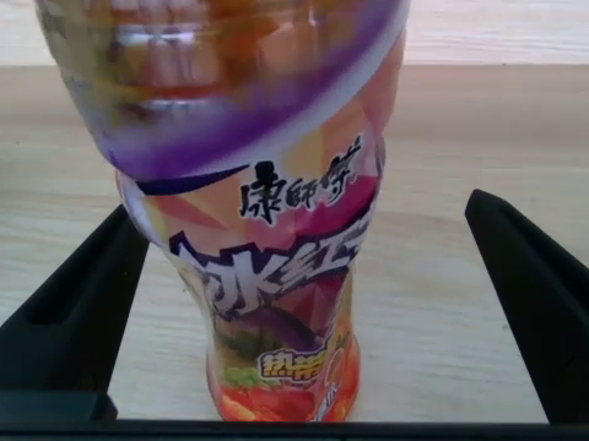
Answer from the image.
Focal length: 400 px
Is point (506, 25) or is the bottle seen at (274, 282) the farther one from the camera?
It would be point (506, 25).
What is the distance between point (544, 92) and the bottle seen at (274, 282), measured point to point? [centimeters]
I get 32.7cm.
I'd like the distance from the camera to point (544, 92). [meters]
Depth: 0.313m.
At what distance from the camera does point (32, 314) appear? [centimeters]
Maybe 7.5cm.
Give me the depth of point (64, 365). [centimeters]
Maybe 6.9cm.
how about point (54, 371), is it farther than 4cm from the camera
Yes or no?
Yes
